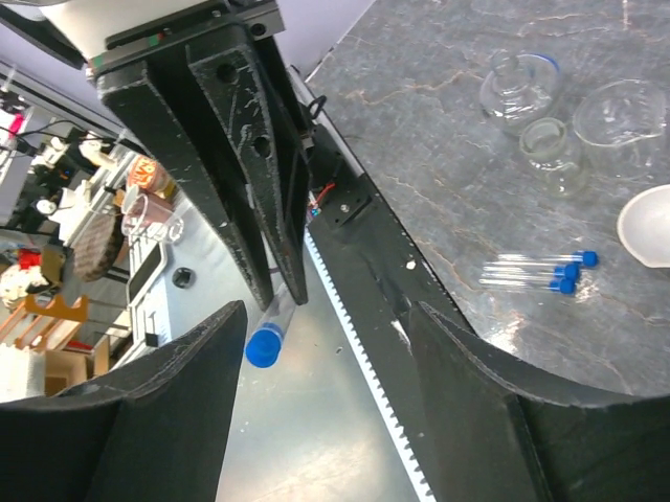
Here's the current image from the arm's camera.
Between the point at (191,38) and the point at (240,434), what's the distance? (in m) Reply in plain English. Straight-line distance, the point at (191,38) to the point at (240,434): 0.528 meters.
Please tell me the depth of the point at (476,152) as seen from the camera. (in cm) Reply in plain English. The point at (476,152) sits 45.9 centimeters from the camera.
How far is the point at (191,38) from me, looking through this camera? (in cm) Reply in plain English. The range from the camera to the point at (191,38) is 14.6 centimeters.
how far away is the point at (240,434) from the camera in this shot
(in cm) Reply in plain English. The distance between the lens and the point at (240,434) is 55.4 centimeters.
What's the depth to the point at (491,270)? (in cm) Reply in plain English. The distance between the lens and the point at (491,270) is 40.4 centimeters.
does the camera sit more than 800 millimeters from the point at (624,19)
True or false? False
